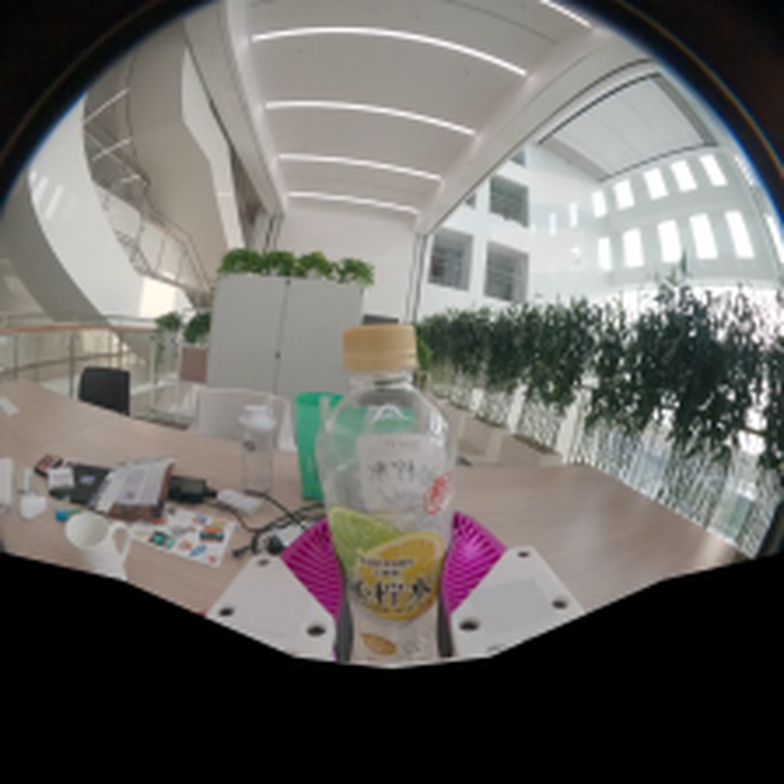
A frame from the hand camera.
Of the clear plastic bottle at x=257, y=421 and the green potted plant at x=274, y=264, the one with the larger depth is the green potted plant.
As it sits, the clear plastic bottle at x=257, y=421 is 0.20 m tall.
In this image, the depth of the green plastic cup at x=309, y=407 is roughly 0.66 m.
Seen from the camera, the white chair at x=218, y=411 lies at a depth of 1.01 m.
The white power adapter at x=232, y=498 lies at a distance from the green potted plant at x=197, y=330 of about 3.01 m.
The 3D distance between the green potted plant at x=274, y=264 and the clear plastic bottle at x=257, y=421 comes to 2.79 m.
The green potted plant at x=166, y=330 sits 2.67 m from the camera.
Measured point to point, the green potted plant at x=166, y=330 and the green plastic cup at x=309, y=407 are 3.16 m apart.
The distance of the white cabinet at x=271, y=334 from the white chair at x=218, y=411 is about 1.98 m.
